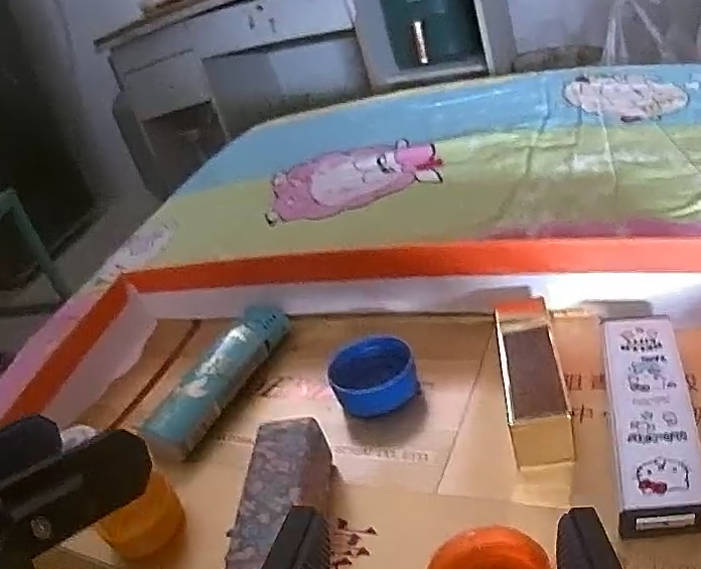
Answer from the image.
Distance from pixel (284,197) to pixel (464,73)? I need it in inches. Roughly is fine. 52 inches
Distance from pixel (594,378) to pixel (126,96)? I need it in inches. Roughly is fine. 80 inches
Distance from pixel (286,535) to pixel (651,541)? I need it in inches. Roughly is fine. 4 inches
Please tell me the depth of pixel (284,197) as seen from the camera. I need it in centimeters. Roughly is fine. 40 centimeters
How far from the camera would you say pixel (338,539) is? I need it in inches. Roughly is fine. 7 inches
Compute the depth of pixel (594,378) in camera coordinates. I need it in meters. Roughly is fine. 0.19 meters
